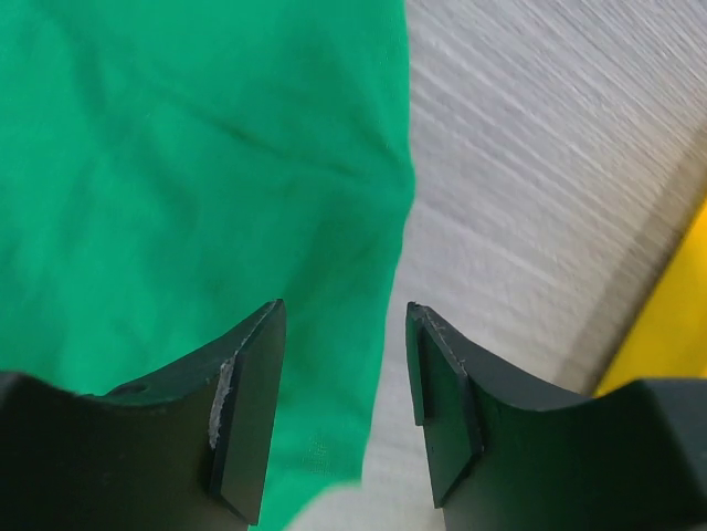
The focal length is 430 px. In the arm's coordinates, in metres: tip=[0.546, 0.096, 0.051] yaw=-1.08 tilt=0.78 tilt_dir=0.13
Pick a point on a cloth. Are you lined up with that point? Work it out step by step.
Cloth: pixel (204, 157)
Where the gripper would land if lowered straight down: (323, 297)
Gap right in the image ~ -0.045 m
Gap up in the image ~ 0.054 m
Image right, in the arm's axes = (cos(yaw), sin(yaw)) = (cos(-1.08), sin(-1.08)) = (0.471, -0.882)
Image up, in the arm's axes = (-sin(yaw), cos(yaw)) = (0.882, 0.471)
Move = gap right * image right + gap up * image up = -0.045 * (0.471, -0.882) + 0.054 * (0.882, 0.471) = (0.026, 0.065) m
New position = tip + move = (0.546, 0.096) + (0.026, 0.065) = (0.572, 0.161) m
Length of the move = sqrt(0.026**2 + 0.065**2) = 0.070 m
Lined up (within 0.02 m)? 0.070 >= 0.02, so no
